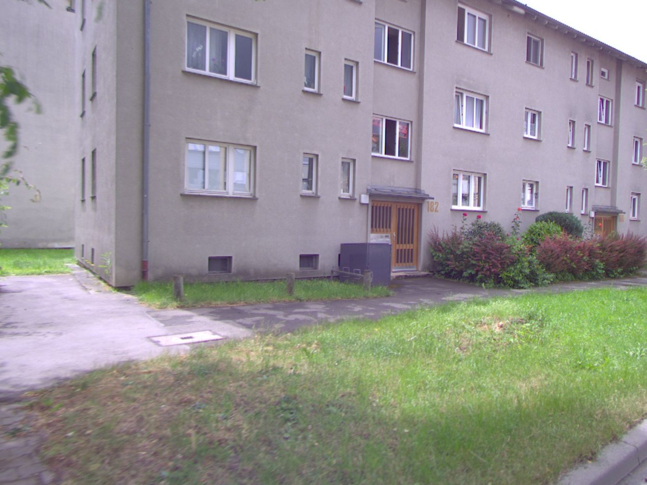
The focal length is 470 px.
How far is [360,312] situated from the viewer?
7.89m

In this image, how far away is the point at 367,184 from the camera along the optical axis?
43.2 ft

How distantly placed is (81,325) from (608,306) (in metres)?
7.68

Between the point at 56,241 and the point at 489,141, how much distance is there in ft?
71.3

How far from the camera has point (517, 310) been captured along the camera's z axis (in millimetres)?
6929

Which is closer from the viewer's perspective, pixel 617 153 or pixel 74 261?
pixel 74 261

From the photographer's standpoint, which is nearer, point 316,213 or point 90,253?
point 316,213

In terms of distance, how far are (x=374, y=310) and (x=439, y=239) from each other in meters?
6.62

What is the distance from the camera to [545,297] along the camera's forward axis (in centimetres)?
826

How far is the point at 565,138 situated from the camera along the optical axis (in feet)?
59.7

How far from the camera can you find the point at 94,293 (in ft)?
30.9

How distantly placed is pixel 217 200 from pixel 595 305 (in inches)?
313

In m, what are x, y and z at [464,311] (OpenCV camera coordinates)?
(2.15, 1.01, 7.09)

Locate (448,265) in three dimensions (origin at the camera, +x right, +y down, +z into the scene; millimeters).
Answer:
(3695, 654, 13721)

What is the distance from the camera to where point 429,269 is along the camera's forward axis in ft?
47.5

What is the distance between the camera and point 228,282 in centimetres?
1034

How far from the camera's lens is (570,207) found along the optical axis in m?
18.8

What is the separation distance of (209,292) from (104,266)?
295 centimetres

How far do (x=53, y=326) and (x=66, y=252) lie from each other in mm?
15895

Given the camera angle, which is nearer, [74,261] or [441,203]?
[441,203]

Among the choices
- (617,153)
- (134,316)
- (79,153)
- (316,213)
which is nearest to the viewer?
(134,316)

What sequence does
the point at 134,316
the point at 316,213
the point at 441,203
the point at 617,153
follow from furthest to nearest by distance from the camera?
the point at 617,153 → the point at 441,203 → the point at 316,213 → the point at 134,316

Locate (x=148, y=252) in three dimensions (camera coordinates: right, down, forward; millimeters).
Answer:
(-3718, 212, 10236)
